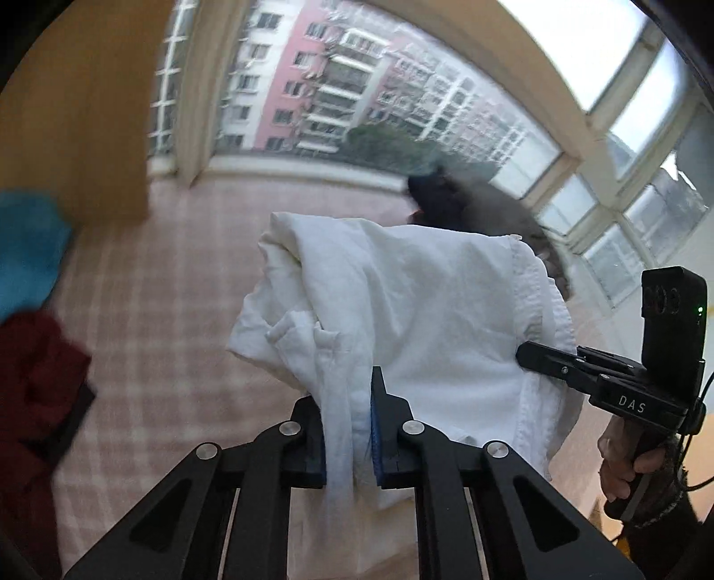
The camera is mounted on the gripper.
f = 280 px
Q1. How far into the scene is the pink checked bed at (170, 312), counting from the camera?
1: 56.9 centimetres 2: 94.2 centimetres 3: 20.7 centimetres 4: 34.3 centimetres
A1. 3: 20.7 centimetres

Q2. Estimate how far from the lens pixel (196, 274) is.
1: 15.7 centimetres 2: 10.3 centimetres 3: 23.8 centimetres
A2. 3: 23.8 centimetres

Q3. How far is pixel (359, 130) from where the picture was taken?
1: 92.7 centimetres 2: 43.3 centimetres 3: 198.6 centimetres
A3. 2: 43.3 centimetres

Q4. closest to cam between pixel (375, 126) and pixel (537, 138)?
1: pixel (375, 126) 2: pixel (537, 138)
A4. 1: pixel (375, 126)

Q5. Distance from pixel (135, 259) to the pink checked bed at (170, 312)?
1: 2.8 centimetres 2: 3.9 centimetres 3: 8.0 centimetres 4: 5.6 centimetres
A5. 3: 8.0 centimetres

